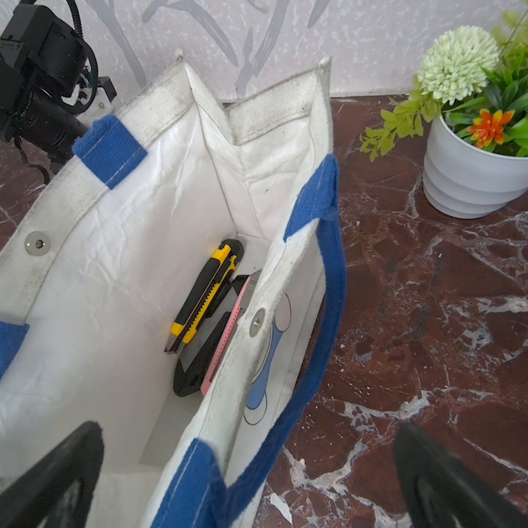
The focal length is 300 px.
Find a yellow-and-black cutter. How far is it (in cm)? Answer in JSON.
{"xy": [225, 261], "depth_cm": 38.0}
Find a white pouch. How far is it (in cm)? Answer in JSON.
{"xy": [186, 173], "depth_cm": 26.6}
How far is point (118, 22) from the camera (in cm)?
51.8
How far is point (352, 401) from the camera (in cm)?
31.4
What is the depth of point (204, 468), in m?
0.120
